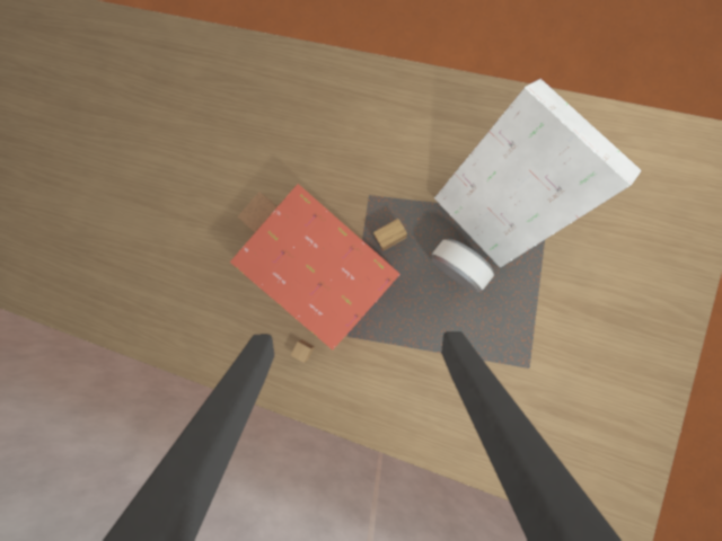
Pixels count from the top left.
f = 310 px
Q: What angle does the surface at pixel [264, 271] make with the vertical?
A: Around 79 deg.
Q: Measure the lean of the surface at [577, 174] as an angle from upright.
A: Around 33 deg.
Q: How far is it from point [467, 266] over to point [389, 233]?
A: Around 0.125 meters.
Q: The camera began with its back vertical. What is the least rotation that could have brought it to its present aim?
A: Around 82 deg.
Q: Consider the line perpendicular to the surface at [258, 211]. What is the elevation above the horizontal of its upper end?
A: Around 90 deg.
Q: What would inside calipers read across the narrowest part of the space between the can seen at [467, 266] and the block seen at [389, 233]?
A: Around 0.048 meters.
